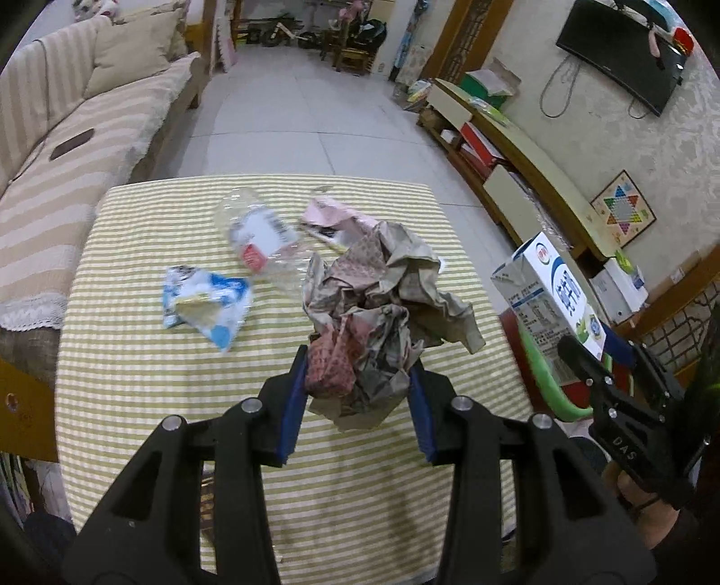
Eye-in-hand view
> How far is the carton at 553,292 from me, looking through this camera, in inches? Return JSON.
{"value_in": 6.0}
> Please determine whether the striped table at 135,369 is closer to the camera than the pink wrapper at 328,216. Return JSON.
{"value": true}
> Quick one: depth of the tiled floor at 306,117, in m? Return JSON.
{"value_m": 1.434}
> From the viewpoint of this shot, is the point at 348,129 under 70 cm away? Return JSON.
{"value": false}
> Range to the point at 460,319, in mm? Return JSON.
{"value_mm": 125}
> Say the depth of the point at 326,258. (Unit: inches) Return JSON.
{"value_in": 12.2}
